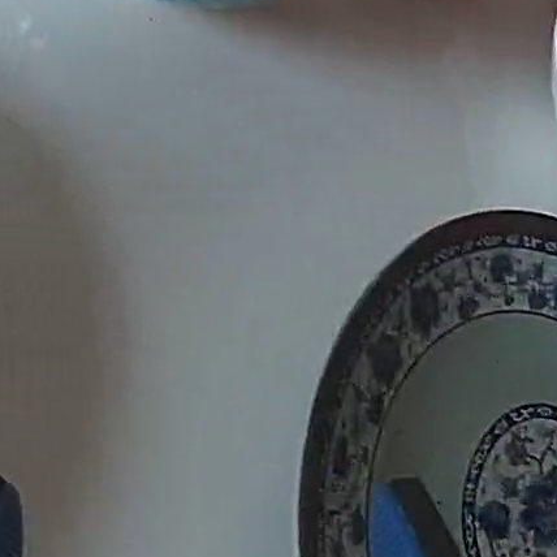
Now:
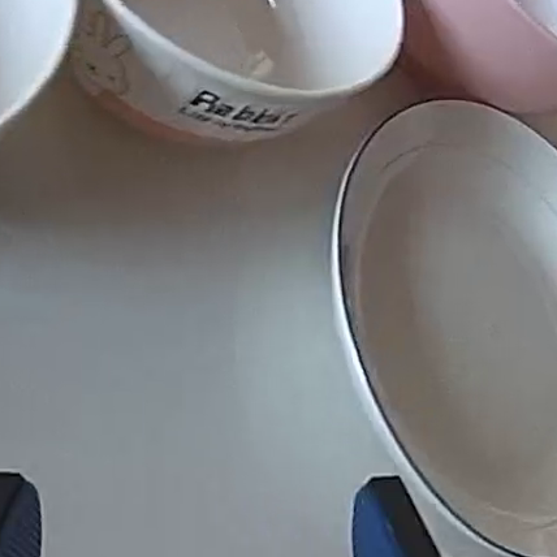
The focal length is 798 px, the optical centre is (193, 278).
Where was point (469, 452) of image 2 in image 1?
out of view
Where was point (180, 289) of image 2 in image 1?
[440, 97]
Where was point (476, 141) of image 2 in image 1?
out of view
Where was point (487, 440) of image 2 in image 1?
out of view
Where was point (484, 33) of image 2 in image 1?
out of view
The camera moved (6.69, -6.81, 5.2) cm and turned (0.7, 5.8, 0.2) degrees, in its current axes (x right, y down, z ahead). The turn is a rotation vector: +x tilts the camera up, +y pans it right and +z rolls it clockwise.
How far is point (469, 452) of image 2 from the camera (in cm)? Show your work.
In image 1: out of view, so can't triangulate
Depth ≈ 26.9 cm
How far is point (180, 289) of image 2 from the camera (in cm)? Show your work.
In image 1: (440, 97)
Lens distortion: too large to triangulate
Depth ≈ 24.0 cm
